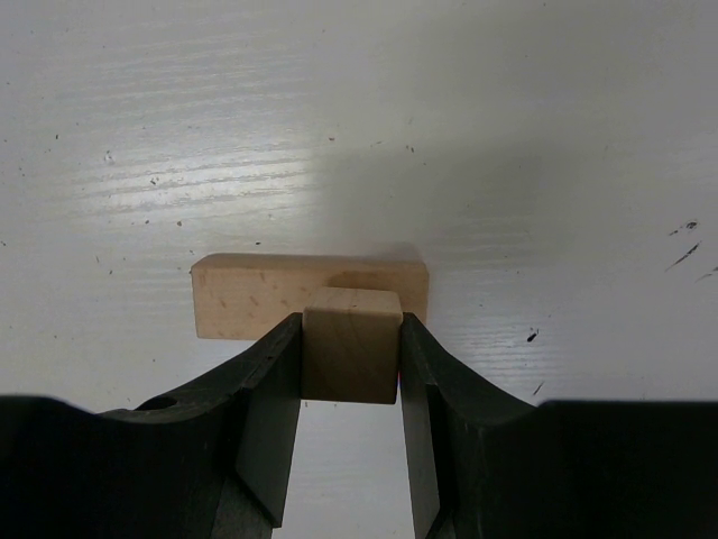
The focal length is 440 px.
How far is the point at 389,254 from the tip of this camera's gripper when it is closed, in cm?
3.8

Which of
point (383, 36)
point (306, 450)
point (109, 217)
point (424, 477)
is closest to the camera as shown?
point (424, 477)

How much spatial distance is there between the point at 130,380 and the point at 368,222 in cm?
12.7

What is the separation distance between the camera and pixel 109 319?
186 mm

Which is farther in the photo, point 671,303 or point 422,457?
point 671,303

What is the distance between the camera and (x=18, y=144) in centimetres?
16.5

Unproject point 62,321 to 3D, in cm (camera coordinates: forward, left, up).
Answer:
(18.6, 13.1, -2.4)

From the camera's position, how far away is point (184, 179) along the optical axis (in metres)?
0.168

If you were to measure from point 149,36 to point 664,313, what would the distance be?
0.226 meters

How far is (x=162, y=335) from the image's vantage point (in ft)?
0.615

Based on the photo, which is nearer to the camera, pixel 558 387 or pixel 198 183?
pixel 198 183

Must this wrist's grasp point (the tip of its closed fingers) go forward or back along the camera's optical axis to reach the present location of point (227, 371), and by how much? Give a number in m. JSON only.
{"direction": "back", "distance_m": 0.055}

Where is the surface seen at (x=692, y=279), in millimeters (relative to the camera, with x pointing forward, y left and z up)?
(176, -131, -5)

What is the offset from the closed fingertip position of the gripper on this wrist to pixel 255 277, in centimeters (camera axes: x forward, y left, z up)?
(1.4, 3.6, 1.5)

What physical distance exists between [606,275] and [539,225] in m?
0.036

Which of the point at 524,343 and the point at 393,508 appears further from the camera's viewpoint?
the point at 393,508

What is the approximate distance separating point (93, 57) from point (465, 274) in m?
0.159

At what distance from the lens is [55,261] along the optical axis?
17.9 centimetres

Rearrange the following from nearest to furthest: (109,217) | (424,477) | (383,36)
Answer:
(424,477) → (383,36) → (109,217)

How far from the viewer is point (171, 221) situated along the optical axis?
6.82 inches

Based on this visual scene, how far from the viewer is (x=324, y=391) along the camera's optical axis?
0.134 m

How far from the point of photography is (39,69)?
0.158m

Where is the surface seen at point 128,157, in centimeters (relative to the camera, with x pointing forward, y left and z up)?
(16.6, 9.2, 4.1)

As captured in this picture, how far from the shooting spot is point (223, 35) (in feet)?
0.504

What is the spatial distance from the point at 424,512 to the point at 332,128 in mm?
128

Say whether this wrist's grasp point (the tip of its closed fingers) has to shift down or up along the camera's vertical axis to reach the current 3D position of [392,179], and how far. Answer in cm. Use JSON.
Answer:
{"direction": "up", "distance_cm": 5.2}
